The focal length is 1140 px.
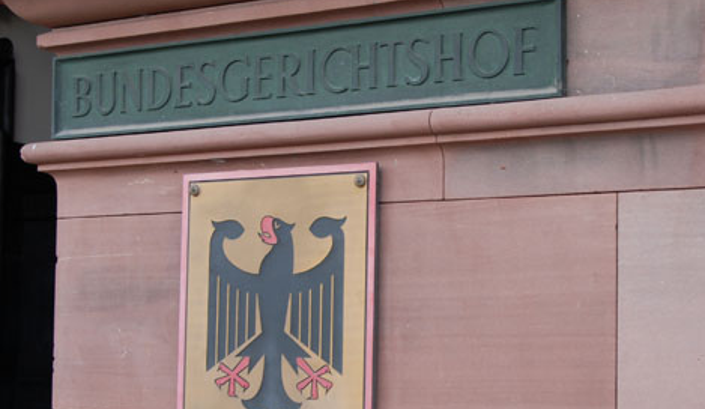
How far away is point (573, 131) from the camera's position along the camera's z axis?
3.15 metres

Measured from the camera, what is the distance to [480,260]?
328 cm

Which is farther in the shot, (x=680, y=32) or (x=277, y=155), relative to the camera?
(x=277, y=155)

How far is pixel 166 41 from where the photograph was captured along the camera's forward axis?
395 cm

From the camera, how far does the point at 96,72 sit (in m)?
4.09

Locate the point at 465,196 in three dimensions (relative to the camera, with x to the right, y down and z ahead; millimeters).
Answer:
(332, -24, 3334)

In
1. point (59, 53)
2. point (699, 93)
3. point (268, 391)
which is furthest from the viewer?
point (59, 53)

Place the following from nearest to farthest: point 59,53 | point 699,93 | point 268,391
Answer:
point 699,93, point 268,391, point 59,53

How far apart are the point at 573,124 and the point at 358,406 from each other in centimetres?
105

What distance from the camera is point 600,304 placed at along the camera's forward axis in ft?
10.1

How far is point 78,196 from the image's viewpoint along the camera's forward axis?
4.03 meters

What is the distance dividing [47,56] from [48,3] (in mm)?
6293

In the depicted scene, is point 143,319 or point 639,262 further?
point 143,319

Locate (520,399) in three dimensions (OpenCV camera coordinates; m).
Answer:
(0.47, 0.55, 3.16)

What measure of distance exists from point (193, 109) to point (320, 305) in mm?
863

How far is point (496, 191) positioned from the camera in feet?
10.8

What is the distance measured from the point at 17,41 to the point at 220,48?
268 inches

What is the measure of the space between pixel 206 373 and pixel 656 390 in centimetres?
144

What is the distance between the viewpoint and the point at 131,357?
12.6ft

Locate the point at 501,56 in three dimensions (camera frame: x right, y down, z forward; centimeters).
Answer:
(44, -43, 334)

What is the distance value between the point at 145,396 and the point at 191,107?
977 mm

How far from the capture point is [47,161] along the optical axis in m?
4.08

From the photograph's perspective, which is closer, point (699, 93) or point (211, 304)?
point (699, 93)
